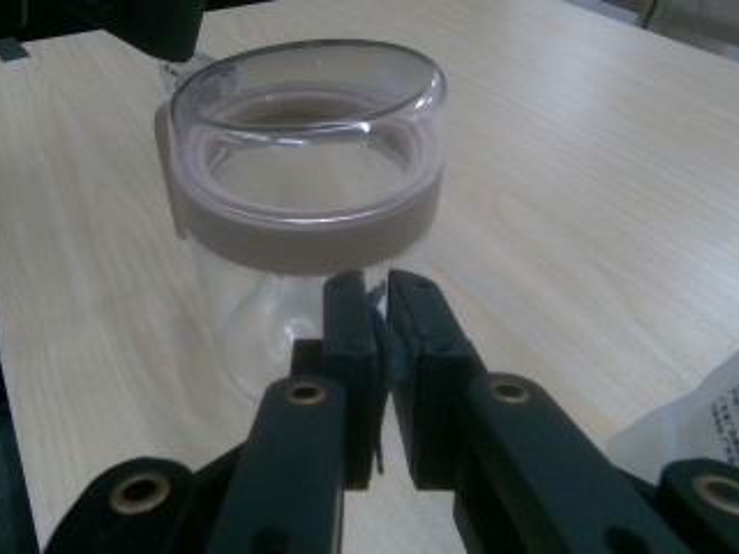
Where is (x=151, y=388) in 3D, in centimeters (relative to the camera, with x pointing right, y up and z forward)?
(-8.5, -4.4, 19.0)

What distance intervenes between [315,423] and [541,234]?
242 millimetres

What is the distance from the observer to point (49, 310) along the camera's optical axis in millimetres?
213

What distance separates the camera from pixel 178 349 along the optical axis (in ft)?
0.671

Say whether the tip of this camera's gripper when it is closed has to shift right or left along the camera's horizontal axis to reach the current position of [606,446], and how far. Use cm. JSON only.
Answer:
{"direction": "right", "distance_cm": 8.6}

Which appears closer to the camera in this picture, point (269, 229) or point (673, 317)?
point (269, 229)

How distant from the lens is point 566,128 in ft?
1.212

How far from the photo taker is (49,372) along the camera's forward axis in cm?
19.1

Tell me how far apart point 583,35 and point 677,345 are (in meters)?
0.389

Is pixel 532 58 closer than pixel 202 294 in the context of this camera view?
No

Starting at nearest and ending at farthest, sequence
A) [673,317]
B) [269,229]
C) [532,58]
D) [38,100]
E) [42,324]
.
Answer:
[269,229] → [42,324] → [673,317] → [38,100] → [532,58]

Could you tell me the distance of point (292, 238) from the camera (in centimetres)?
12.4

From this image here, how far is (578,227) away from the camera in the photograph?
28.5cm

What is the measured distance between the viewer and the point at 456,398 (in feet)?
0.241

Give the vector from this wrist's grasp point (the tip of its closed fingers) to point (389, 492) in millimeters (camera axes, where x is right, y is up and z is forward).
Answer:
(7, -66, 57)

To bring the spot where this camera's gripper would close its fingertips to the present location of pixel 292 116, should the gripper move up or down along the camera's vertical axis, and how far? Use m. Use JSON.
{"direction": "up", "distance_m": 0.060}

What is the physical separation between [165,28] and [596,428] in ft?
0.668

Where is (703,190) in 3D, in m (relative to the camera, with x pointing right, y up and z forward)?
(0.203, 0.053, 0.321)

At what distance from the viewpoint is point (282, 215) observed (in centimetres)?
12.2

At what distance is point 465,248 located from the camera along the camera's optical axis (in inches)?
10.45

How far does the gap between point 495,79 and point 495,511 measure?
414 mm

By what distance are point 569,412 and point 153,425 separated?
15.7cm

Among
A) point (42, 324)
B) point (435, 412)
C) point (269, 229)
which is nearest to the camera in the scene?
point (435, 412)

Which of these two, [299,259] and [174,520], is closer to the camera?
[174,520]

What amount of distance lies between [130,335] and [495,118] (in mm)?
290

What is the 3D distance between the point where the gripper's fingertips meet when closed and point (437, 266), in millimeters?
145

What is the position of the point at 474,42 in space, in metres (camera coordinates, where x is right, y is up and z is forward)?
(0.096, 0.218, 0.473)
